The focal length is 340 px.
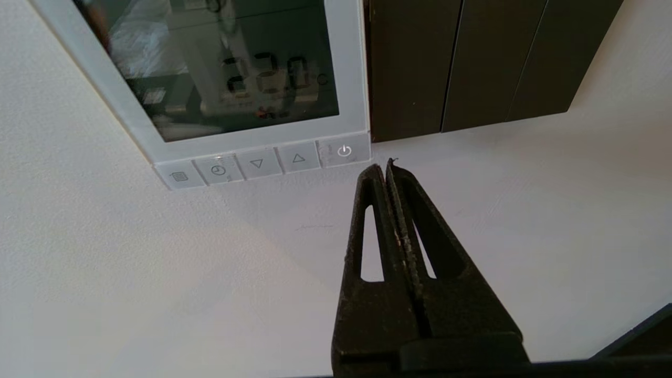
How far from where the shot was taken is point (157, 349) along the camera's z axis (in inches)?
11.17

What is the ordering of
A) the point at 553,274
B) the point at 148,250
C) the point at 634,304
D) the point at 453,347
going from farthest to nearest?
the point at 634,304
the point at 553,274
the point at 148,250
the point at 453,347

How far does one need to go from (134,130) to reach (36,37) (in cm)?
4.1

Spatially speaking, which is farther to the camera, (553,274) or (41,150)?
(553,274)

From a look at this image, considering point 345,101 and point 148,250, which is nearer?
point 345,101

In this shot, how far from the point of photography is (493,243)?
0.749 feet

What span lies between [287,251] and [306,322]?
10.1 cm

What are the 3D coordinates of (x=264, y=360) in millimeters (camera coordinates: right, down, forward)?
(-72, 168, 332)

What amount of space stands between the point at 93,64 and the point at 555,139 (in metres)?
0.194

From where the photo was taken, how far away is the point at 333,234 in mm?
202

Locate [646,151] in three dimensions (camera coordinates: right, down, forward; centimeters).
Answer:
(16.8, -2.1, 18.2)

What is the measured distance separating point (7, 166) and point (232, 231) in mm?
100

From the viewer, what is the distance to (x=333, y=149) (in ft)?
0.434

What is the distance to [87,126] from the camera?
13.4 cm

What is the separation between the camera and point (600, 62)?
0.139 m

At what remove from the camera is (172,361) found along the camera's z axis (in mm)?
305

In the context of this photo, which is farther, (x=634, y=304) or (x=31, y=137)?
(x=634, y=304)

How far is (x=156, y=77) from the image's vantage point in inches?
4.11

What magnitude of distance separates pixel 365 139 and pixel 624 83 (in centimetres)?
12.2

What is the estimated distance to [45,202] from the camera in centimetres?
15.9

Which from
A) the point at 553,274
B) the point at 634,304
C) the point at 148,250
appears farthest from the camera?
the point at 634,304

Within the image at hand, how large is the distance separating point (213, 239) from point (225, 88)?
0.357 feet

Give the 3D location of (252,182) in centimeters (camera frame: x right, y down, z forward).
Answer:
(-4.2, -0.4, 16.6)
